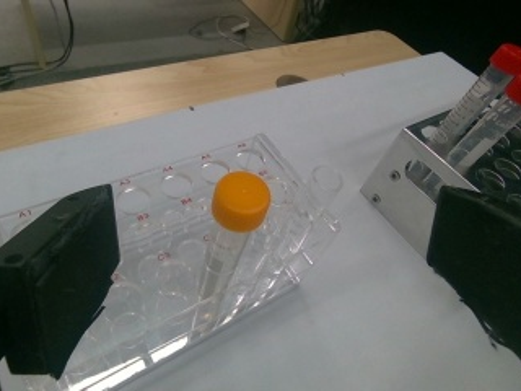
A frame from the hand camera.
### Judging by the image, how wide do you think the orange cap at [241, 191] is?
My estimate is 0.020 metres.

### In this image, which is closer: the red cap at [510, 59] or the orange cap at [241, 191]?
That would be the orange cap.

